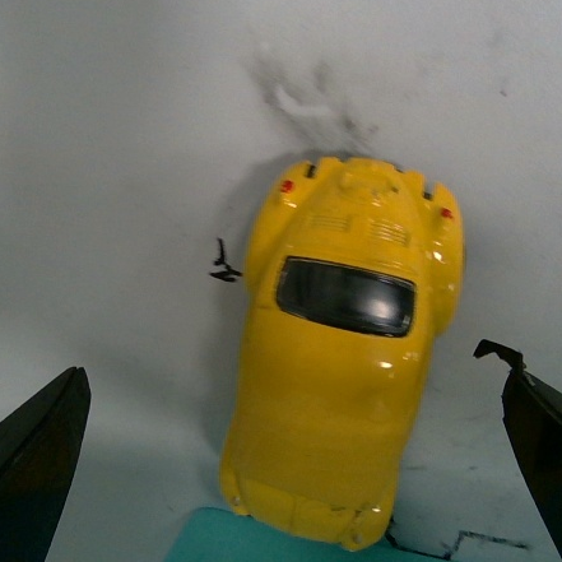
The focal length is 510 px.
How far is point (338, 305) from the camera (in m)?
0.09
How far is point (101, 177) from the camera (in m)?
0.13
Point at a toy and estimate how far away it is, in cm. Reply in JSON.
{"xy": [354, 261], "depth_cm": 9.2}
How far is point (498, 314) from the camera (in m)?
0.12
